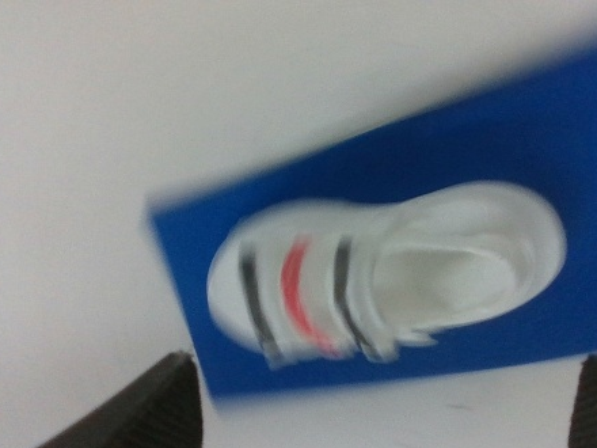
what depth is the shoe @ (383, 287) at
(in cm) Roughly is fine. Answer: That's 21 cm.
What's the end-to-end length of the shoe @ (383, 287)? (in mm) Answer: It's 135 mm long.
